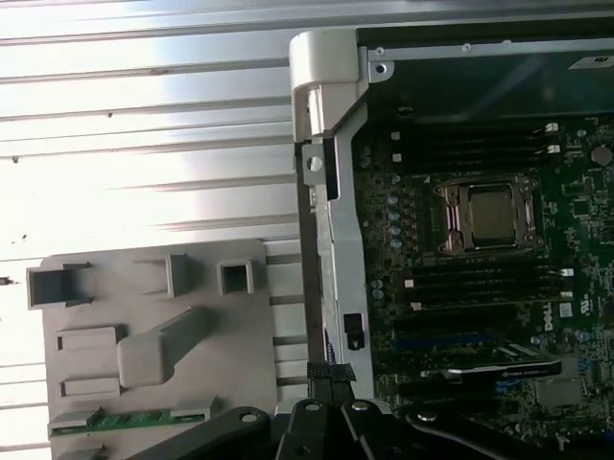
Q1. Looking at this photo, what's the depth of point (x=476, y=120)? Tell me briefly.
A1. 0.362 m from the camera.

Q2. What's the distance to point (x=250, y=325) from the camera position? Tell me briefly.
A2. It's 0.365 m away.

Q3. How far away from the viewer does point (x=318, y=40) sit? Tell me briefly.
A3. Looks like 0.210 m.

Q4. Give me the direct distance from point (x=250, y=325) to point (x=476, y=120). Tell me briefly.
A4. approx 0.292 m

